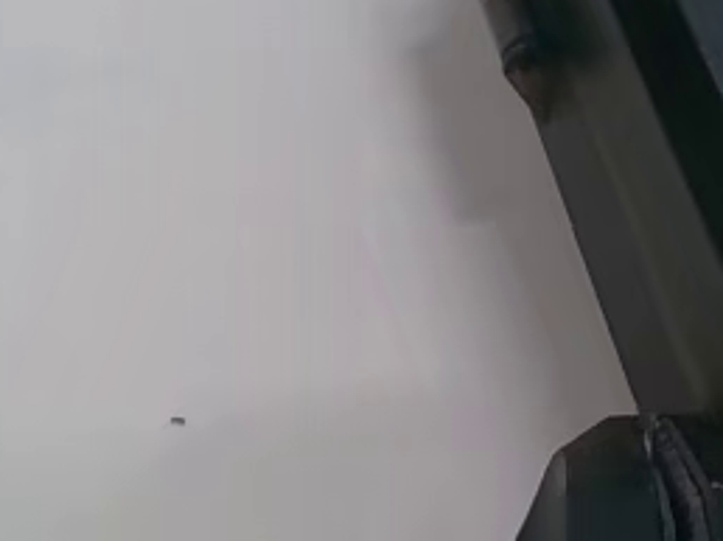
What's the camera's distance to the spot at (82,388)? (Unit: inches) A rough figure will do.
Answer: 5
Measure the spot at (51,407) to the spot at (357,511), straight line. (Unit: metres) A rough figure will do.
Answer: 0.03
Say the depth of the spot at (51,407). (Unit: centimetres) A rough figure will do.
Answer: 11
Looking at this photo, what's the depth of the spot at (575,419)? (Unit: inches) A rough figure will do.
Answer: 4
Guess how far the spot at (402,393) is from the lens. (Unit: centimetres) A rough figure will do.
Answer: 11
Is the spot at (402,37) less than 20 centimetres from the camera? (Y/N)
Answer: Y
